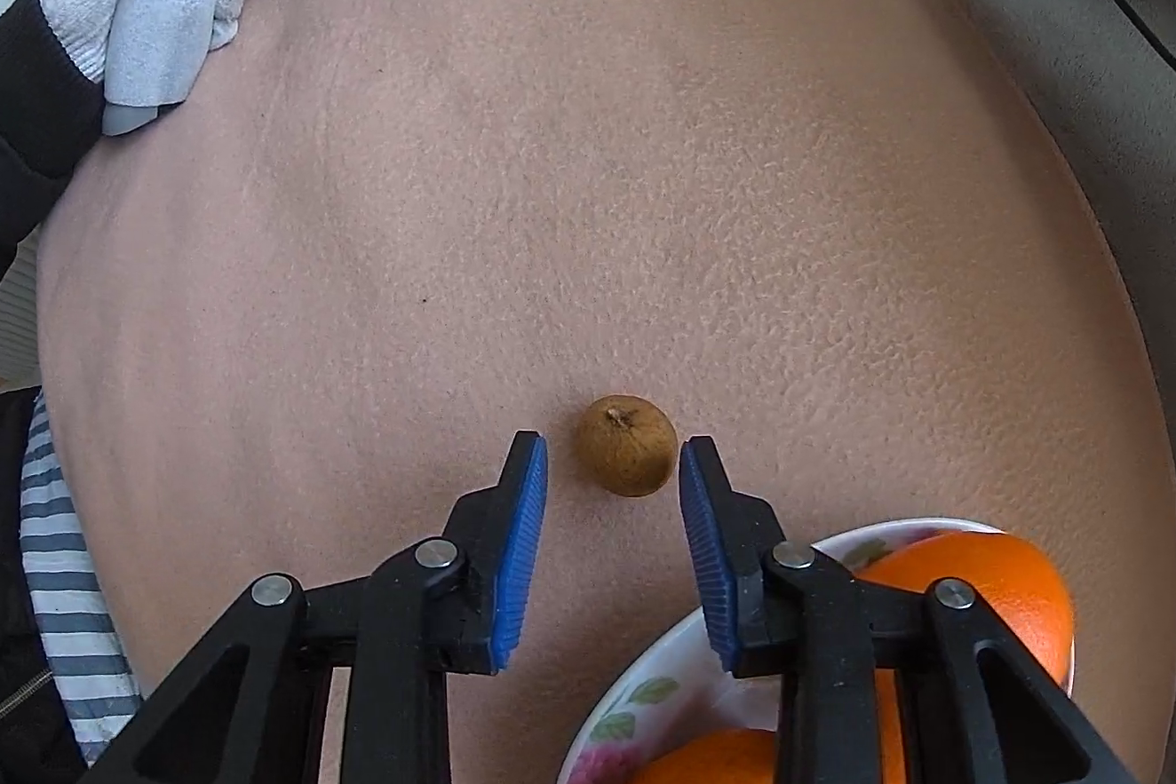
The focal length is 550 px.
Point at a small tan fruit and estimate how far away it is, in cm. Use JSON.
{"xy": [625, 439], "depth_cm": 13.0}
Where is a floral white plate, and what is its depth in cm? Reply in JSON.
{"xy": [674, 695], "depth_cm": 11.7}
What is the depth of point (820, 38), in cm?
18.8
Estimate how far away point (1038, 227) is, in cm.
17.1
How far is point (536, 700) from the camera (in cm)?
12.8
